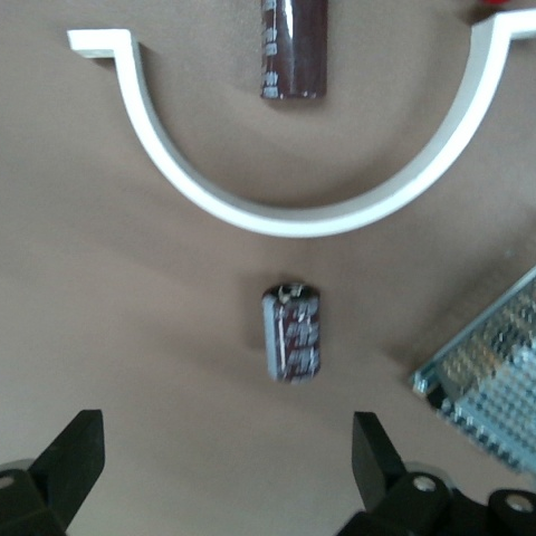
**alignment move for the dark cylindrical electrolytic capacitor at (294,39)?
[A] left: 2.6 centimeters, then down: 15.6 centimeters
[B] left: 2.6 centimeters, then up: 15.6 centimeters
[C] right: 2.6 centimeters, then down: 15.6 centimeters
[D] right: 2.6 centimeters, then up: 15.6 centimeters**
D

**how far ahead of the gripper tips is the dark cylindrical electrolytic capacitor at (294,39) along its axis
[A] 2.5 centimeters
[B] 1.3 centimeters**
A

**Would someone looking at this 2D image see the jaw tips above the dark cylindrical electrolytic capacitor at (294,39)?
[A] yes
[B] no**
B

